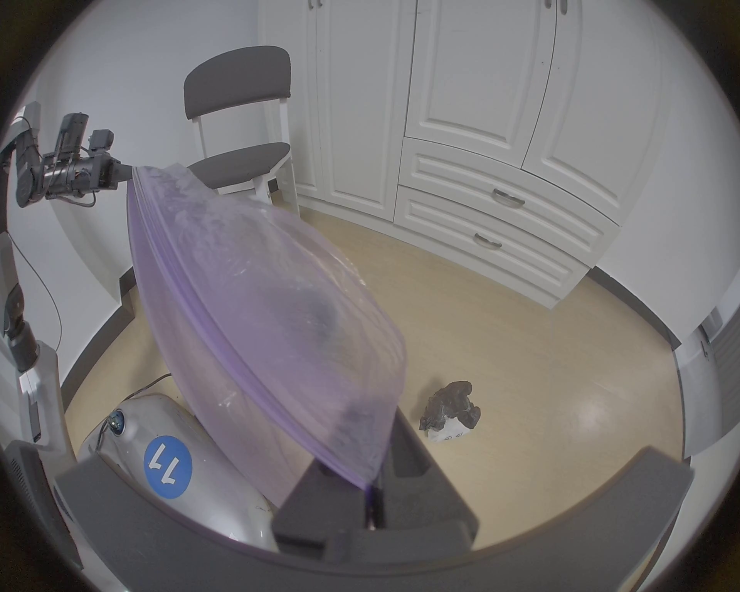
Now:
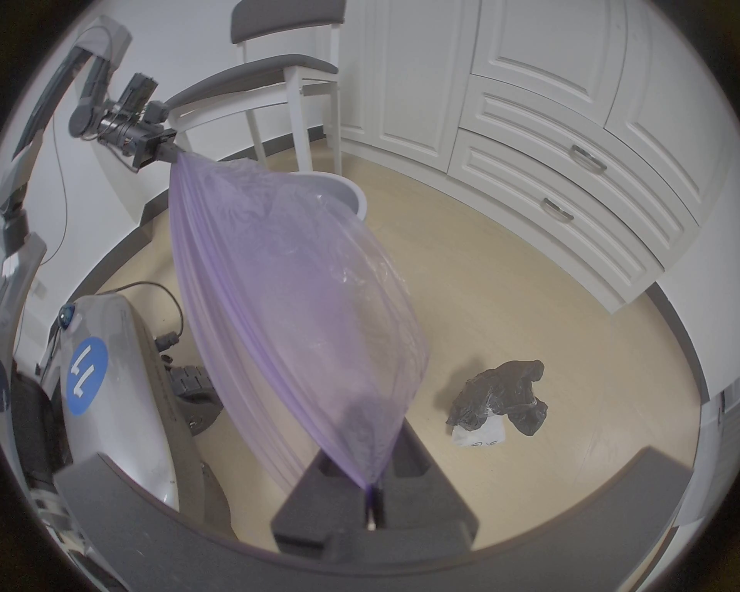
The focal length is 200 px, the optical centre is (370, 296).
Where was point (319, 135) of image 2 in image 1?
[275, 187]
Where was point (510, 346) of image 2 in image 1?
[461, 362]
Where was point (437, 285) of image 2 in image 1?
[398, 327]
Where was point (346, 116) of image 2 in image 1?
[298, 174]
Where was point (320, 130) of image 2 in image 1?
[275, 182]
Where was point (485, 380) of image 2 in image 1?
[438, 398]
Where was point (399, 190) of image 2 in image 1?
[355, 243]
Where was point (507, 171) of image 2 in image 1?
[442, 217]
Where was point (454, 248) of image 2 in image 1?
[407, 291]
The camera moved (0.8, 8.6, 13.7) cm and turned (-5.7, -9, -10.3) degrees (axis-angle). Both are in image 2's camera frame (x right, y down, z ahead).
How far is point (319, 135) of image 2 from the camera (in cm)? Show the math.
In image 1: (275, 187)
Lens distortion: too large to triangulate
Depth by eye ≈ 110.9 cm
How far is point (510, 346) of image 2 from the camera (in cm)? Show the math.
In image 1: (461, 362)
Lens distortion: too large to triangulate
Depth by eye ≈ 37.7 cm
